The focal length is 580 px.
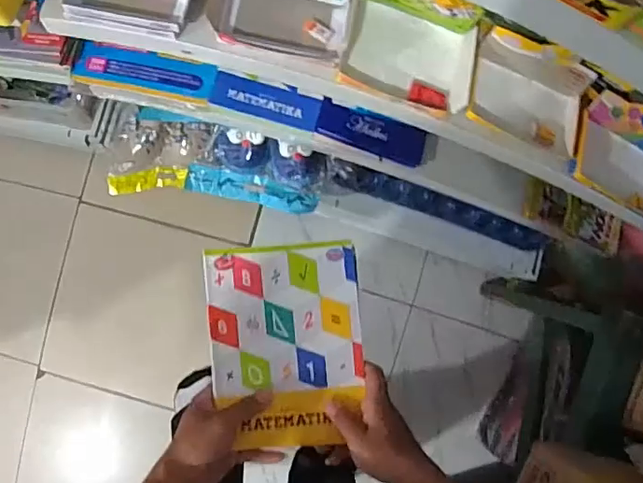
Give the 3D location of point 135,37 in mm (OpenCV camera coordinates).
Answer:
(-191, -228, 577)

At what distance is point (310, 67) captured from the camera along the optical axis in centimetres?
60.9

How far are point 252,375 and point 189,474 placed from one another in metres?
0.13

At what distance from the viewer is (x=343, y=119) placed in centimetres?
85.2

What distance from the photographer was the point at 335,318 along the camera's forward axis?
60.8 centimetres

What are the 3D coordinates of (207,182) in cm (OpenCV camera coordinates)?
(-20.8, -11.1, 105.0)

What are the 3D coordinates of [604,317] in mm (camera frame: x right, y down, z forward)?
(500, 110, 915)

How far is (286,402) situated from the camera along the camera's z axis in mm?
575

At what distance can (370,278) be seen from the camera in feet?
4.39

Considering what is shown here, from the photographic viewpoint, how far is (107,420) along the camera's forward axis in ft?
7.42

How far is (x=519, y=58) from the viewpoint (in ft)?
1.96

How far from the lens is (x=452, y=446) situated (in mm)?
1374

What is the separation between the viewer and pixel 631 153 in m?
0.65
